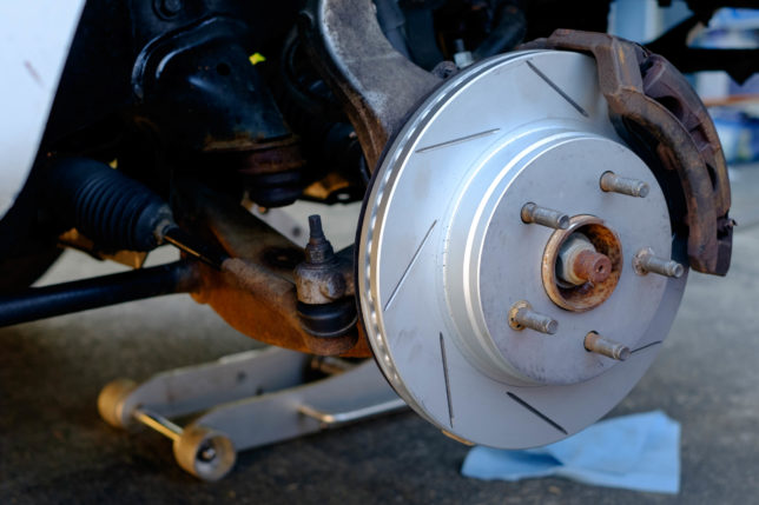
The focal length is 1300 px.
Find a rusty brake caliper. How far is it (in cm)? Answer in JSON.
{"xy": [664, 138], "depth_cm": 97.9}
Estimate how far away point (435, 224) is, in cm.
93.6
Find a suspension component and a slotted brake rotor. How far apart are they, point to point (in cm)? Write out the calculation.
Suspension component: at (325, 286), depth ≈ 96.8 cm
Slotted brake rotor: at (516, 256), depth ≈ 93.4 cm
Gap in the image plane ≈ 14.0 cm
Depth gap = 96.8 - 93.4 = 3.4 cm
Total distance = √(gap in the image plane² + depth gap²) = √(14.0² + 3.4²) = 14.4 cm
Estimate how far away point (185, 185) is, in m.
1.221
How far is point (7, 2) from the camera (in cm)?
89.3
